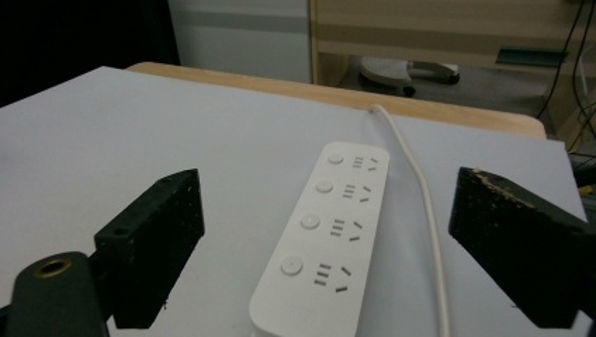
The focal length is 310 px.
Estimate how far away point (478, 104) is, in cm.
171.5
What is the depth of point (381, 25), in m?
1.380
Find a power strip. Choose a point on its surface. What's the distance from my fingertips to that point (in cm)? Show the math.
Where the fingertips would meet: at (321, 186), depth ≈ 11.2 cm
Power strip: at (309, 292), depth ≈ 19.5 cm
Ahead = object depth − fingertip depth = 19.5 − 11.2 = 8.3 cm
Right of the fingertips ≈ -0.1 cm
Down from the fingertips ≈ 7.3 cm
Total distance = √(ahead² + right² + down²) = √(8.3² + (-0.1)² + 7.3²) = 11.1 cm
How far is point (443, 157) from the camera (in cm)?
34.5
